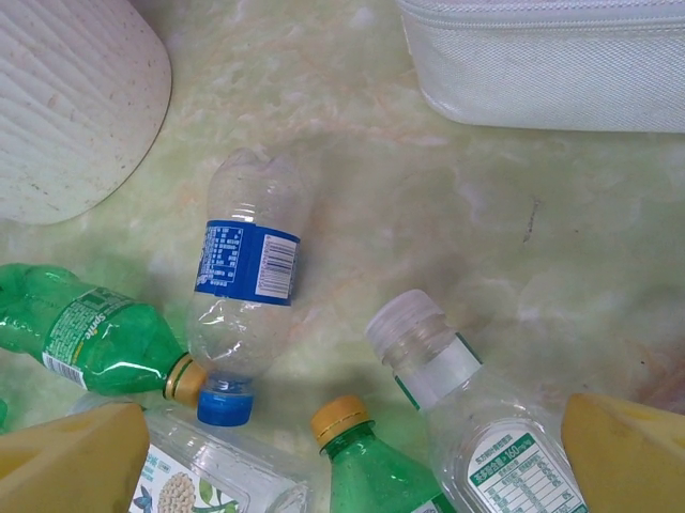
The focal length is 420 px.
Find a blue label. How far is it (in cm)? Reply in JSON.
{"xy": [248, 262], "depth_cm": 22.5}
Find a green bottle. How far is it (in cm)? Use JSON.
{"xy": [105, 341], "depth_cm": 24.4}
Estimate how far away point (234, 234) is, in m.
0.227
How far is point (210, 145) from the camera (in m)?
0.333
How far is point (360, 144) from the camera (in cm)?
29.1
